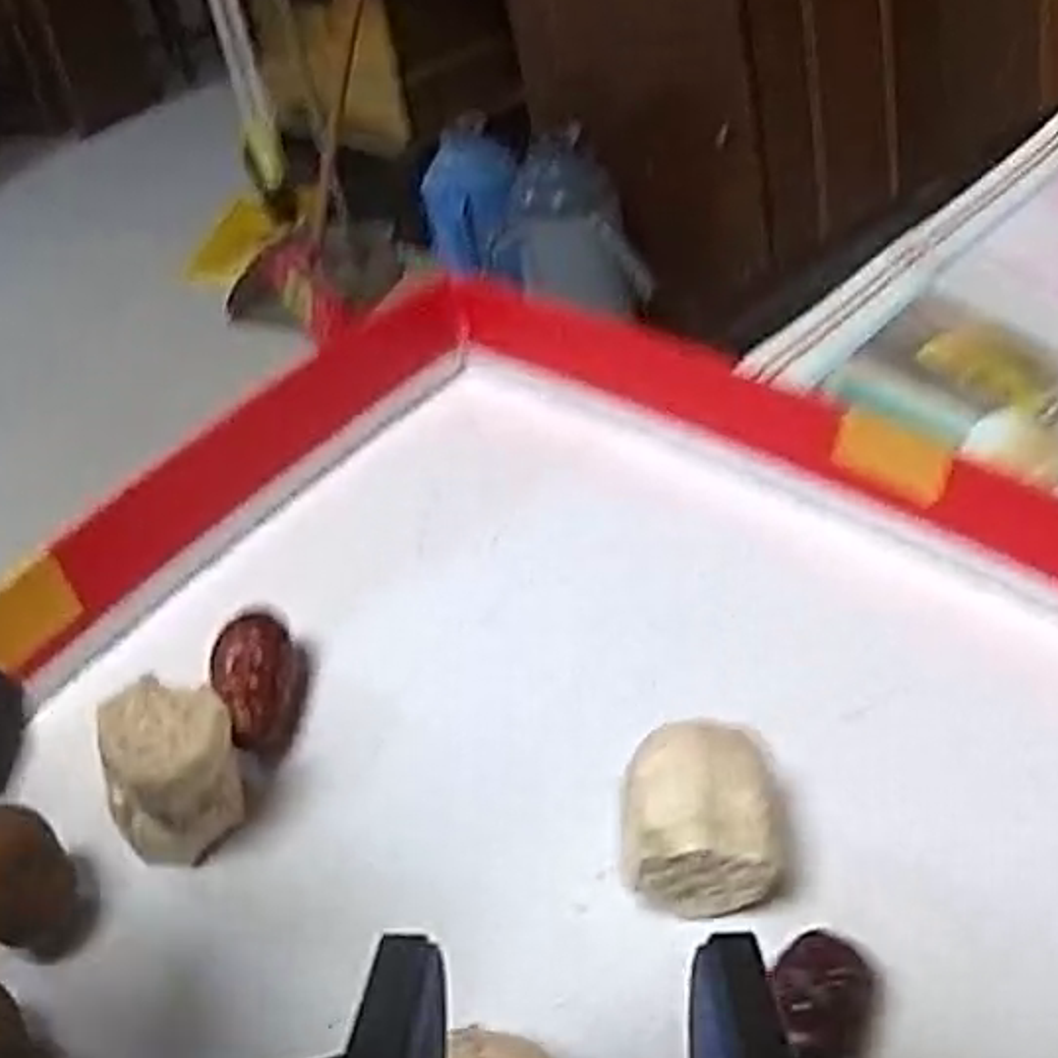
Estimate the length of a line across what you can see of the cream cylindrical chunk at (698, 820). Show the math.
True size ≈ 2.6 cm
Endpoints: (618, 820), (787, 820)
Apparent size = 787 − 618 = 169 px
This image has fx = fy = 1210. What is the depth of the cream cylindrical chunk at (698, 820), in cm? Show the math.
Distance from the camera = focal length × true size ÷ apparent size = 1210 × 2.6 ÷ 169 = 18.6 cm
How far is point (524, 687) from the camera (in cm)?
23.5
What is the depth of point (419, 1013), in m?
0.11
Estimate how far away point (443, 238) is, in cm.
167.2
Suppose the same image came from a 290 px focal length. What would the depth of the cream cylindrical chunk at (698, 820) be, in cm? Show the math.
Distance from the camera = focal length × true size ÷ apparent size = 290 × 2.6 ÷ 169 = 4.5 cm
